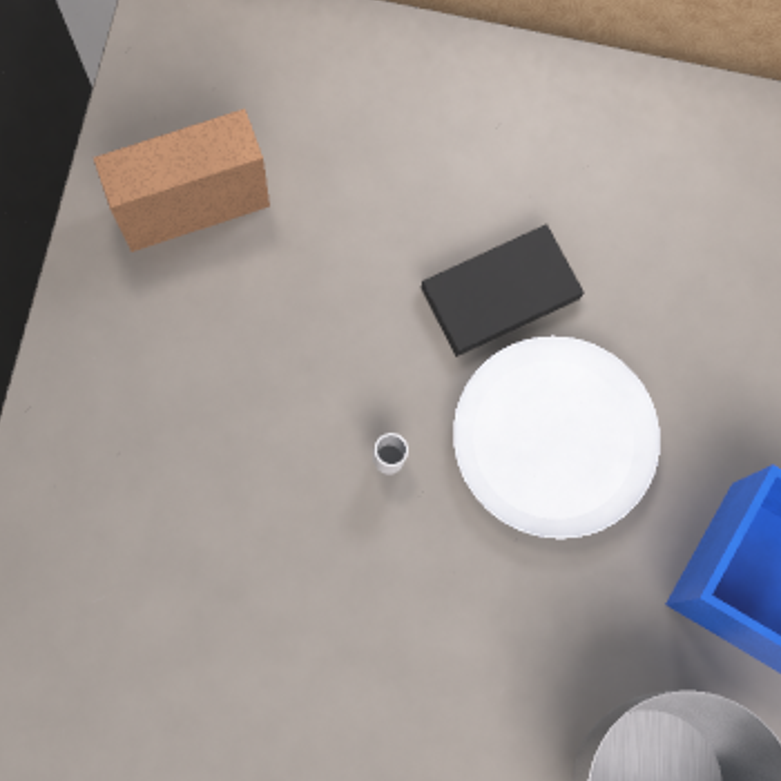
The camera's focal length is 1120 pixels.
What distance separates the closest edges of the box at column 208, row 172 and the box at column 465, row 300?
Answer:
0.18 m.
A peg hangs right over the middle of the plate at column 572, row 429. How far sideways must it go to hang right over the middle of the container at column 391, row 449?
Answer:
0.16 m.
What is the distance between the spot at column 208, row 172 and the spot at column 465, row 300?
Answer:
0.28 m.
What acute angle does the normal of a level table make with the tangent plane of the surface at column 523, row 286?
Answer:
90 degrees.
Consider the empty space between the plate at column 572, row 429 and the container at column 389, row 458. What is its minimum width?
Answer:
0.05 m.
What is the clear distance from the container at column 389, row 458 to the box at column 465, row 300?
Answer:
0.11 m.
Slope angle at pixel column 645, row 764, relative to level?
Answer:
0 degrees.
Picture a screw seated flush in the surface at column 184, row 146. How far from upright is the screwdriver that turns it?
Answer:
0 degrees.
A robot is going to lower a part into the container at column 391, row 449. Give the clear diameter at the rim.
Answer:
0.03 m.
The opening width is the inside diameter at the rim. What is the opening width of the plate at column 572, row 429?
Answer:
0.20 m.
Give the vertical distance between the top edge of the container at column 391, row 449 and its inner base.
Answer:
0.04 m.
